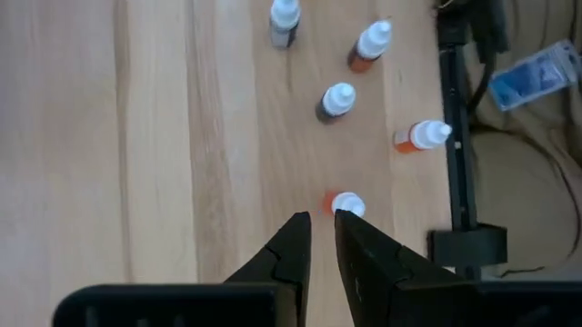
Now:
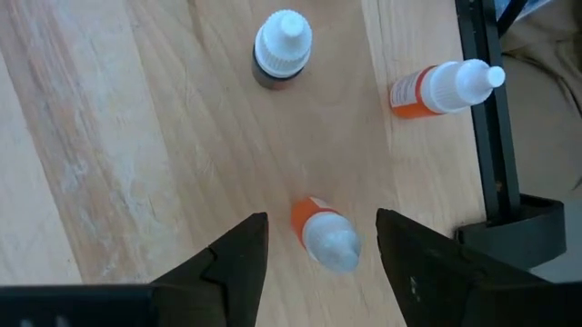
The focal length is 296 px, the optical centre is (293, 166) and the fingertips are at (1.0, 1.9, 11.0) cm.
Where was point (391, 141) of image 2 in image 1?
[392, 166]
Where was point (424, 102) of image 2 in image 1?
[411, 141]
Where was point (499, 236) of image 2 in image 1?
[456, 242]
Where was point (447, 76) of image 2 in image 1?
[423, 127]
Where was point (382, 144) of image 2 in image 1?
[386, 168]
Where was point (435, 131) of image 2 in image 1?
[420, 164]
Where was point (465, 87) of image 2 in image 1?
[431, 134]
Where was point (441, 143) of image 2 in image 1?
[424, 173]
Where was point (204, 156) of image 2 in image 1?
[281, 161]
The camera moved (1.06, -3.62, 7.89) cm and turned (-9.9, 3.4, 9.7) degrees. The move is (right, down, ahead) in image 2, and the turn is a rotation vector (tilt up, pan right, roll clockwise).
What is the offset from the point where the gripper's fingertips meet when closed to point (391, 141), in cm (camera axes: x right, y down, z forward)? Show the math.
In image 1: (392, 166)
Lens distortion: small
With the camera's turn undone = (392, 166) rotated by (9.9, -3.4, -9.7) degrees = (369, 100)
Shift in y = 100 - 141 = -41 px
Pixels from centre = 100 - 166 = -66 px
Depth = (focal length * move down - pixels from centre * move ahead) / shift = (296 * (-3.62) - (-66) * 7.89) / (-41) = (-1071.52 - (-520.74)) / (-41) = -550.78 / (-41) = 13.4 cm
Right of the camera = (x - centre x) * depth / focal length = (391 - 293) * 13.4 / 296 = 4.4 cm
Down from the camera = (y - centre y) * depth / focal length = (141 - 166) * 13.4 / 296 = -1.1 cm
Offset = (right, down, depth) - fingertips = (4.4, -1.1, 13.4) - (1.0, 1.9, 11.0) = (3.4, -3.0, 2.4) cm
Between the fingers? no
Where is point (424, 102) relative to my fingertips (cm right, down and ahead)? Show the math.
In image 1: (411, 141)
Lens distortion: small
With the camera's turn undone = (411, 141) rotated by (9.9, -3.4, -9.7) degrees = (385, 71)
Shift in x = 385 - 424 = -39 px
Pixels from centre = 385 - 293 = 92 px
Depth = (focal length * move right - pixels from centre * move ahead) / shift = (296 * 1.06 - 92 * 7.89) / (-39) = (313.76 - 725.88) / (-39) = -412.12 / (-39) = 10.6 cm
Right of the camera = (x - centre x) * depth / focal length = (424 - 293) * 10.6 / 296 = 4.7 cm
Down from the camera = (y - centre y) * depth / focal length = (102 - 166) * 10.6 / 296 = -2.3 cm
Offset = (right, down, depth) - fingertips = (4.7, -2.3, 10.6) - (1.0, 1.9, 11.0) = (3.7, -4.2, -0.4) cm
Between the fingers? no
